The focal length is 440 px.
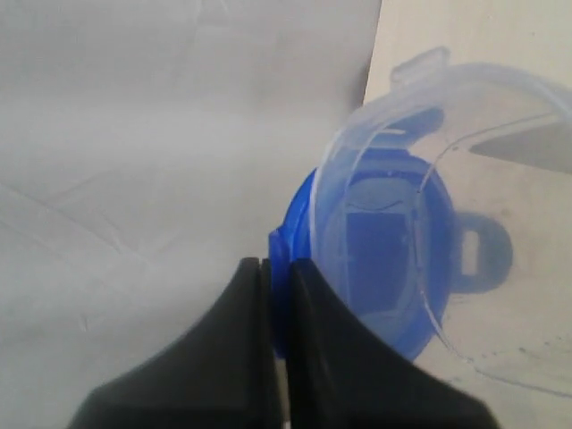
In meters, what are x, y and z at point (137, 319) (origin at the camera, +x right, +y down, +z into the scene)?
(-0.154, 0.131, 0.464)

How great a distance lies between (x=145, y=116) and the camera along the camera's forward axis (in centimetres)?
43.6

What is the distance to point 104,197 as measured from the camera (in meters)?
0.436

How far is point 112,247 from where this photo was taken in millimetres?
445

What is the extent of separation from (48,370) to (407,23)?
18.99 inches

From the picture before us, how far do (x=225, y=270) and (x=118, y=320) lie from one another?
11.9cm

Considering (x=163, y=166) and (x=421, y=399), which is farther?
(x=163, y=166)

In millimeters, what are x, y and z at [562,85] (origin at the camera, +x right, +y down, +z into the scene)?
(157, -62, 250)

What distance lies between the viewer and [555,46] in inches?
10.03

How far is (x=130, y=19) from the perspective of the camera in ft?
1.372

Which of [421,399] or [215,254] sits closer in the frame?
[421,399]

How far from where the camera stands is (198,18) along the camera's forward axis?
43.4cm

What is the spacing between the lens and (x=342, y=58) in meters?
0.482

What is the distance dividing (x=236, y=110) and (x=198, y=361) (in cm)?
41.0

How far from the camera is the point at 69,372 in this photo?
0.452 meters

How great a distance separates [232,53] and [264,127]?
81 millimetres

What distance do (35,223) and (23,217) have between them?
1.1cm

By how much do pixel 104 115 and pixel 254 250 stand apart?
0.207m

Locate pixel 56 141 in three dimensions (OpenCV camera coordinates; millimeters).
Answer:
(-214, -50, 418)

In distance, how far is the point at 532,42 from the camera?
270 mm
